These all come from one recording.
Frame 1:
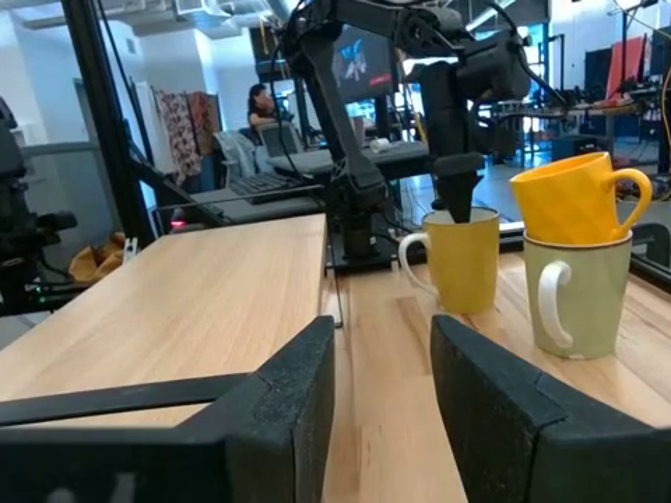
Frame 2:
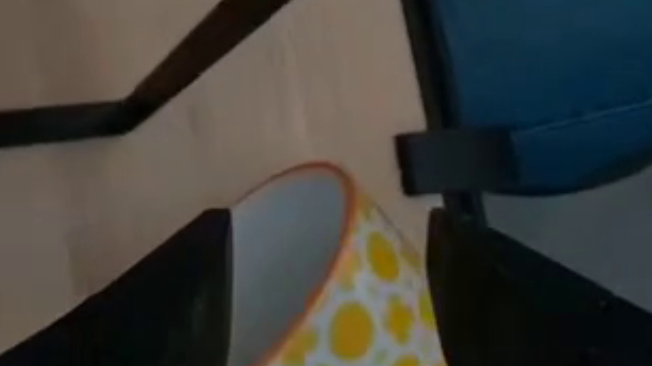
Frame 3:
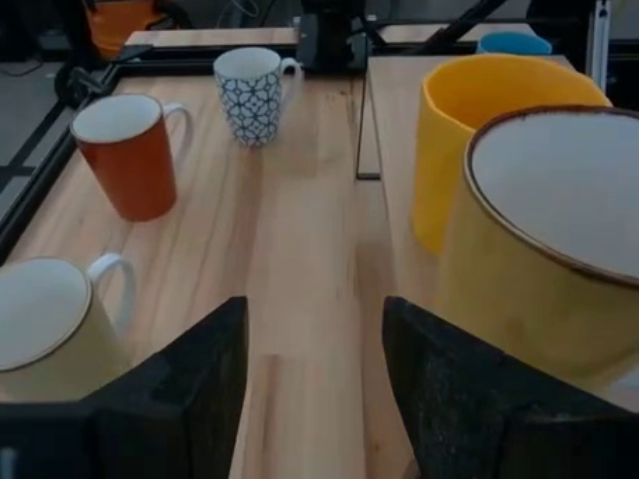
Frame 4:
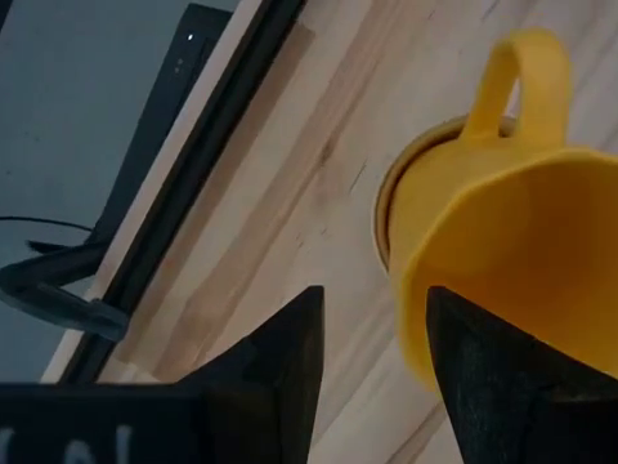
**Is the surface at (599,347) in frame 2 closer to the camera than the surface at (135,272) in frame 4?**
Yes.

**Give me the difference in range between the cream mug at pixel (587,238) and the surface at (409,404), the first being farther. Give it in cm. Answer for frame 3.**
Around 5.9 cm.

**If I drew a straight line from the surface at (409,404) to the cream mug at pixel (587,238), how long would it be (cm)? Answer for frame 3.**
Around 9.5 cm.

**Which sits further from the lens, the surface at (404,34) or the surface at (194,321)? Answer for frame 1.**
The surface at (404,34).

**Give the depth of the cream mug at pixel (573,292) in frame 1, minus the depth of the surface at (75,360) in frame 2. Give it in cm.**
35.1 cm.

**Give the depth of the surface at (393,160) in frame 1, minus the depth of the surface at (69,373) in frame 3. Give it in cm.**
88.9 cm.

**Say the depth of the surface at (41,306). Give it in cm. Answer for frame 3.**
Around 29.9 cm.

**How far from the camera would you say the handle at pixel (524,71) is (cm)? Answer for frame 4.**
Around 11.3 cm.

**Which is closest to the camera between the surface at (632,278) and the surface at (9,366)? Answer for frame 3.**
The surface at (632,278).

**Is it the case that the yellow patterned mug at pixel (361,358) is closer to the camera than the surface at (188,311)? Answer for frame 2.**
No.

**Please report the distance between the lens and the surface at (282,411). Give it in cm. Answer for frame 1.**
Around 6.3 cm.

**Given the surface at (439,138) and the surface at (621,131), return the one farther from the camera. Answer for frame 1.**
The surface at (621,131).

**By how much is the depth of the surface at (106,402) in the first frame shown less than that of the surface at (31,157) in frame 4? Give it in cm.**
107.5 cm.

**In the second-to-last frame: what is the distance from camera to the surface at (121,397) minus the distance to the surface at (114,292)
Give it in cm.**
Around -39.0 cm.

